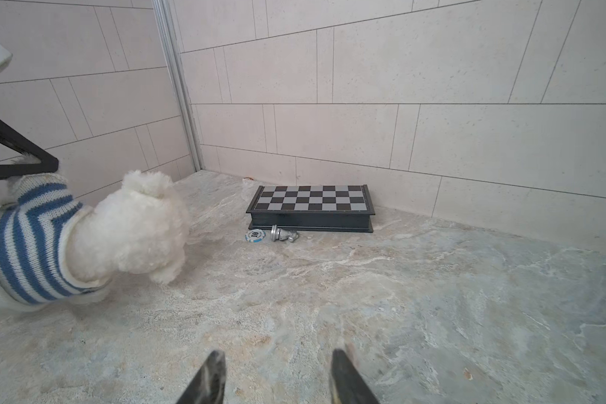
What's your best estimate of how long the chessboard is? In m, please. 0.246m
How far would I have to move to get from the chessboard seen at <306, 208> to the fluffy white teddy bear seen at <45, 250> in a straight line? In m, please. 0.396m
